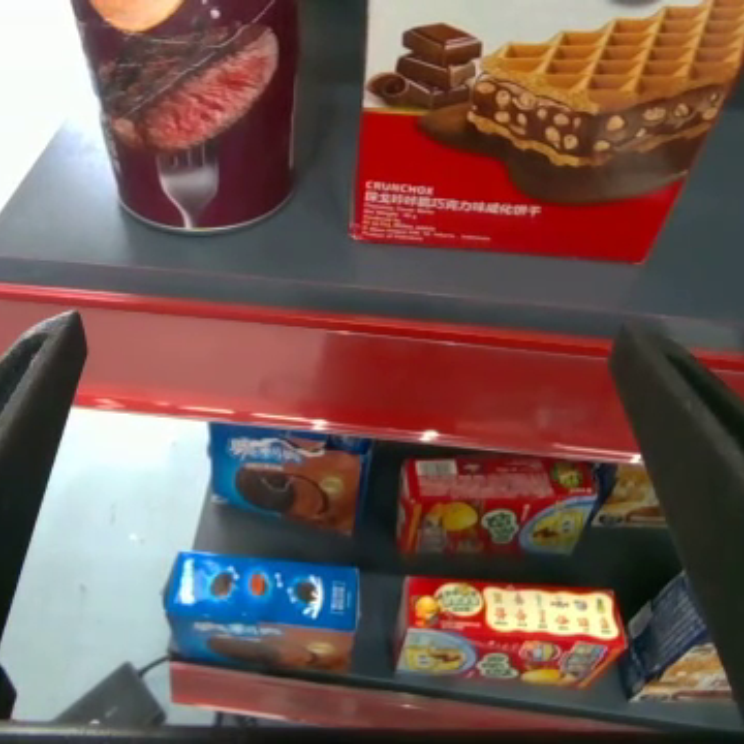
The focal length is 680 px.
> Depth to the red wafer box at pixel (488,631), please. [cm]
46.0
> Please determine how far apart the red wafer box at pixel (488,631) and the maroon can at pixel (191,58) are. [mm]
408
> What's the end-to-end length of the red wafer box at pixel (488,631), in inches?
6.1
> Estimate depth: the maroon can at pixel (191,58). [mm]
193
